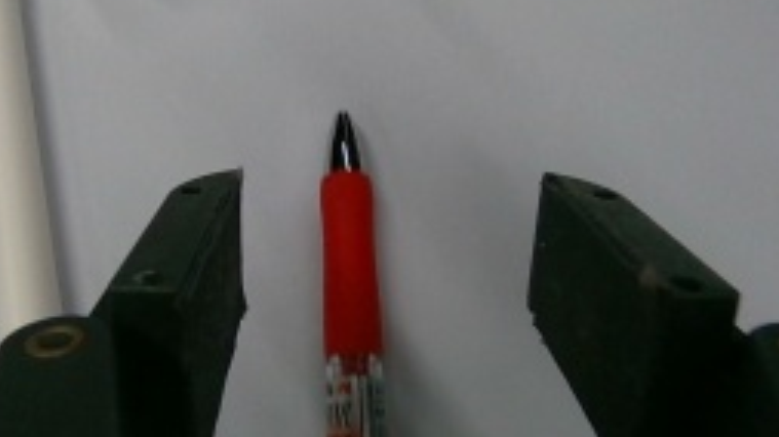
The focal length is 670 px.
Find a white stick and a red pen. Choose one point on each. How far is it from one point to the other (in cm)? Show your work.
White stick: pixel (23, 256), depth: about 14.4 cm
Red pen: pixel (352, 312), depth: about 13.6 cm
Gap across the image: about 7.1 cm
Depth gap = 14.4 - 13.6 = 0.8 cm
Distance = sqrt(gap across the image^2 + depth gap^2) = sqrt(7.1^2 + 0.8^2) = 7.1 cm
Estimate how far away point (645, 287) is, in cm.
7.1
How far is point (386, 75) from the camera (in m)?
0.17
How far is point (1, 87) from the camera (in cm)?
15.9
